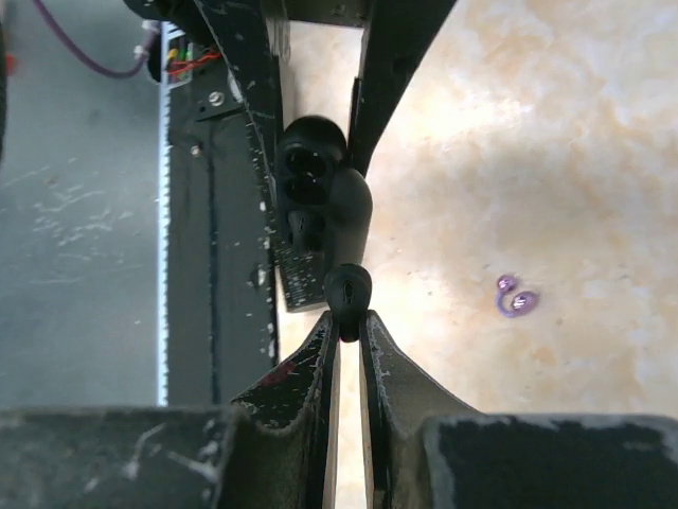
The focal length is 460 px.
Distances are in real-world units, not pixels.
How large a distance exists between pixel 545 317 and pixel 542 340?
0.052 feet

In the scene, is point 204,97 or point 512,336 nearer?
point 512,336

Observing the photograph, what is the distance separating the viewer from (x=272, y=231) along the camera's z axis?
0.403 meters

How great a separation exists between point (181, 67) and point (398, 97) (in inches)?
15.75

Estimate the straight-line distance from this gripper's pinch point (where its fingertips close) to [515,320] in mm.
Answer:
203

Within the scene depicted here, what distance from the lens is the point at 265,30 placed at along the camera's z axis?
134mm

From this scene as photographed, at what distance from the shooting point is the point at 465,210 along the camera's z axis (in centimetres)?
33.8

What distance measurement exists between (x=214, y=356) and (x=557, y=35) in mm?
381

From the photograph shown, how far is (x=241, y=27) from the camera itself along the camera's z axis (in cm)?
13.4

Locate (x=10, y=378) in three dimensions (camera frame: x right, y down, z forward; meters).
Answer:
(-0.371, 0.140, 0.532)

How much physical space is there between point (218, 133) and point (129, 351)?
0.757 ft

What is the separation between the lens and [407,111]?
370 millimetres

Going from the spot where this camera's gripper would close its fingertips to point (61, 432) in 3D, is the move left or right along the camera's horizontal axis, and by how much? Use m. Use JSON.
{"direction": "left", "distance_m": 0.024}

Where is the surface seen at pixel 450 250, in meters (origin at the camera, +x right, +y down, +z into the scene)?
(0.084, -0.003, 0.339)

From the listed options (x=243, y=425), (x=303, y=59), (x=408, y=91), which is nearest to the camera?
(x=243, y=425)

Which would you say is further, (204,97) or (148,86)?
(148,86)

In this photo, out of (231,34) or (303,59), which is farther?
(303,59)

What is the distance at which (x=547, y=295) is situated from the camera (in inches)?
12.00

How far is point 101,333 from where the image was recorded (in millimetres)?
480

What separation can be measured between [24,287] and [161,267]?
21.1 cm

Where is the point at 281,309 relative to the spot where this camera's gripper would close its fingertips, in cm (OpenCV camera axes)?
(-5.3, 2.5, 24.7)

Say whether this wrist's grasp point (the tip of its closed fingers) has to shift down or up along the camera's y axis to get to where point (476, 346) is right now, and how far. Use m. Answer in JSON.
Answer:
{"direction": "down", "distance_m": 0.044}

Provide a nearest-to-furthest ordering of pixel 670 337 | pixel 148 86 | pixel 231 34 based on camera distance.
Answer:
1. pixel 231 34
2. pixel 670 337
3. pixel 148 86

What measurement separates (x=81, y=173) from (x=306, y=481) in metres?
0.557

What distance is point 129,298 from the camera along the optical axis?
1.536 feet

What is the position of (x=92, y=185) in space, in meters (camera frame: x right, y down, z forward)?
(-0.270, -0.076, 0.516)

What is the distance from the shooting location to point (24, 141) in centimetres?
58.2
